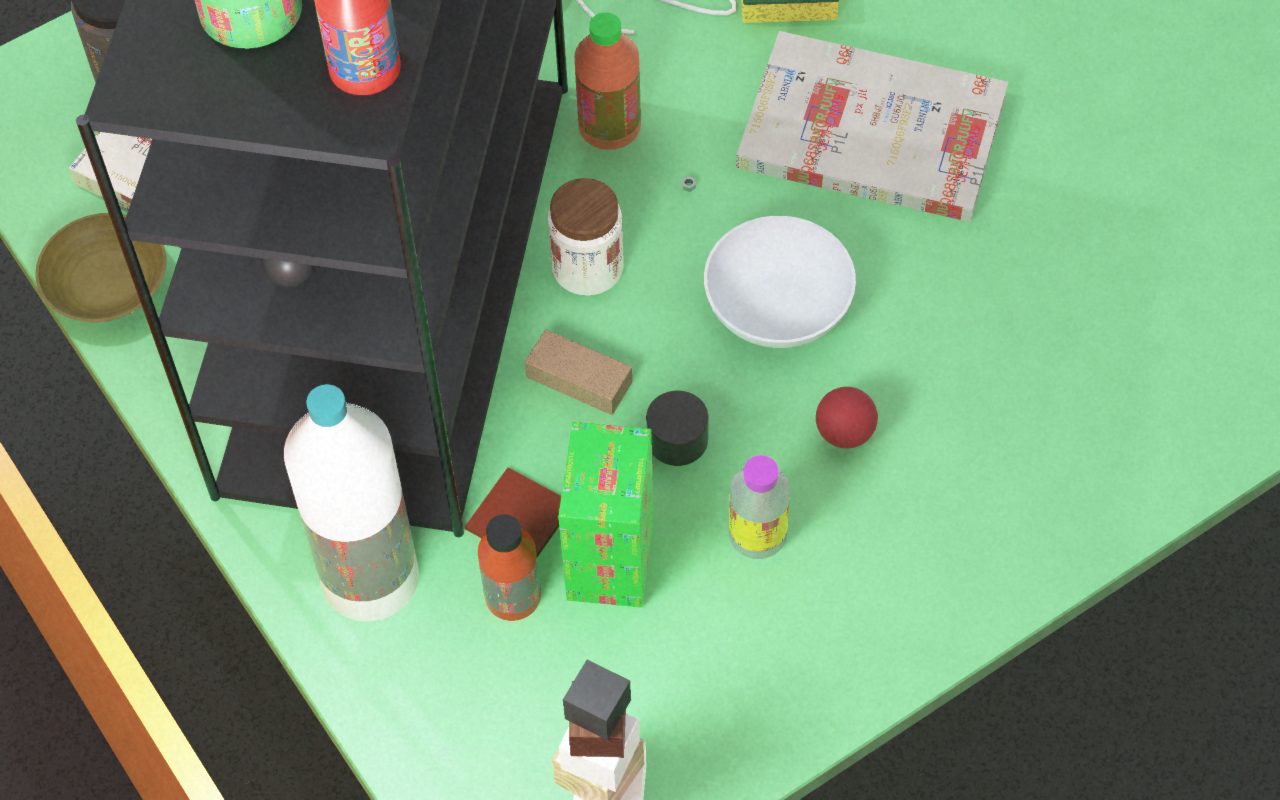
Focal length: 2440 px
the bottle at pixel (509, 569) depth (from camera) (m):
2.1
depth separation the surface at (458, 0) to the surface at (67, 16) (m):
0.6
the tile at pixel (522, 505) depth from viewpoint (m):
2.2
the box at pixel (607, 514) distance from lens (m):
2.0
the surface at (756, 493) depth from viewpoint (m):
2.1
the surface at (605, 546) z distance from camera (m):
2.1
distance the box at pixel (607, 514) to the tile at pixel (522, 505) (m):
0.2
the surface at (952, 183) observed depth (m):
2.4
